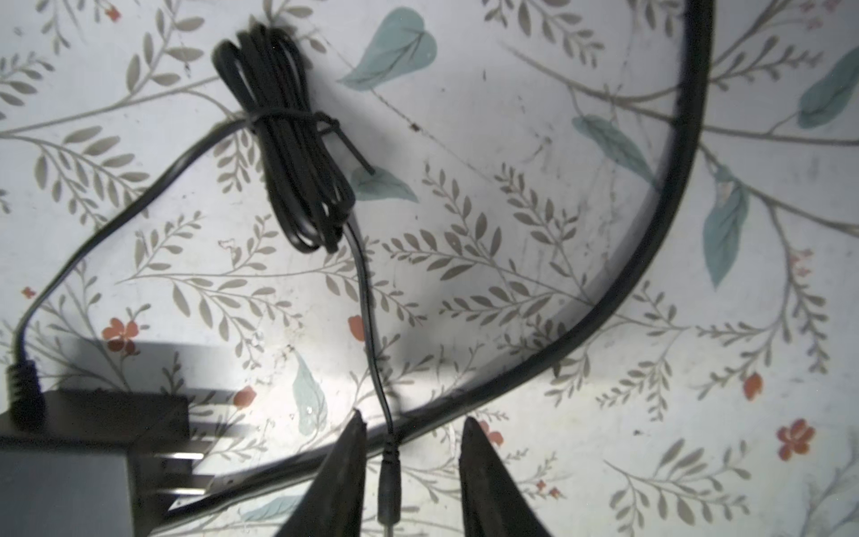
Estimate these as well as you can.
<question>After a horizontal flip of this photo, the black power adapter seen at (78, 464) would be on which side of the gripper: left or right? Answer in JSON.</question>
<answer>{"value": "right"}</answer>
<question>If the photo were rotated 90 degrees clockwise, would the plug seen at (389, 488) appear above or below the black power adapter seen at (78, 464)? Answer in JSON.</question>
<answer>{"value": "below"}</answer>
